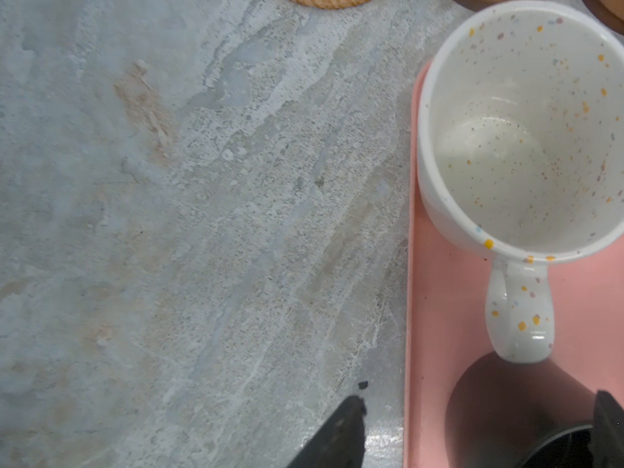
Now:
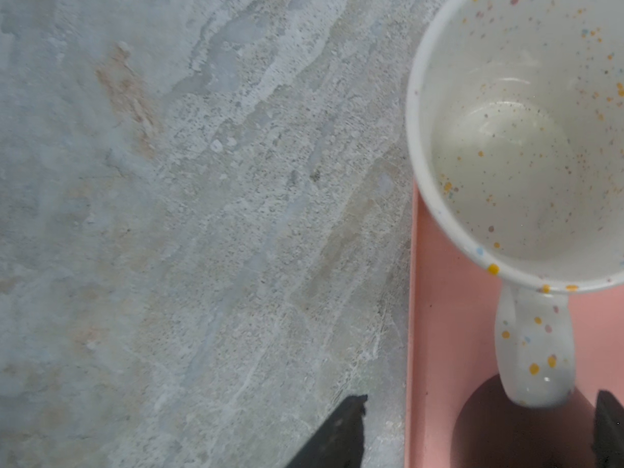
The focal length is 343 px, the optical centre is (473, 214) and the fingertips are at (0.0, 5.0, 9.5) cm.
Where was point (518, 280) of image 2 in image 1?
[508, 253]
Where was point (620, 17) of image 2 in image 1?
[582, 50]
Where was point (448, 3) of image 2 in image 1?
[450, 38]
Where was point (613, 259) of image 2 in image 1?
[582, 238]
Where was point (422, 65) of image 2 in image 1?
[432, 85]
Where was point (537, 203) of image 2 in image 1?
[518, 205]
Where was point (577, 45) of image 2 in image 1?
[550, 71]
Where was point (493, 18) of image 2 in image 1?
[483, 49]
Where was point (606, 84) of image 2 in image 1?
[574, 103]
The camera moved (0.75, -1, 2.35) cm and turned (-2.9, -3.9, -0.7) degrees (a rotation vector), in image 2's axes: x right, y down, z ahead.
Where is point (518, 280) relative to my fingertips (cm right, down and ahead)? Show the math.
Same point in image 1: (508, 253)
Lens distortion: small
Without the rotation = (508, 253) rotated by (2.9, 3.9, 0.7) degrees = (531, 236)
Shift in y = 236 - 280 = -44 px
Pixels from centre = 236 - 214 = 22 px
Depth = (focal length * move down - pixels from centre * move ahead) / shift = (343 * (-1) - 22 * 2.35) / (-44) = (-343 - 51.7) / (-44) = -394.7 / (-44) = 9.0 cm
Right of the camera = (x - centre x) * depth / focal length = (518 - 473) * 9.0 / 343 = 1.2 cm
Down from the camera = (y - centre y) * depth / focal length = (280 - 214) * 9.0 / 343 = 1.7 cm
From the fingertips = (right, down, depth) - fingertips = (1.2, 1.7, 9.0) - (0.0, 5.0, 9.5) = (1.2, -3.3, -0.5) cm
Is that point where the fingertips would close? no
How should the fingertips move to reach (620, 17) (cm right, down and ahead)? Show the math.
Same point in image 1: (582, 50)
Lens distortion: small
Without the rotation = (582, 50) rotated by (2.9, 3.9, 0.7) degrees = (614, 25)
Shift in y = 25 - 17 = 8 px, too small to triangulate
Estimated depth ≈ 10.4 cm
Right of the camera ≈ 4.5 cm
Down from the camera ≈ -5.6 cm
From the fingertips = (right, down, depth) - fingertips = (4.5, -5.6, 10.4) - (0.0, 5.0, 9.5) = (4.5, -10.6, 0.9) cm
Is that point where the fingertips would close? no
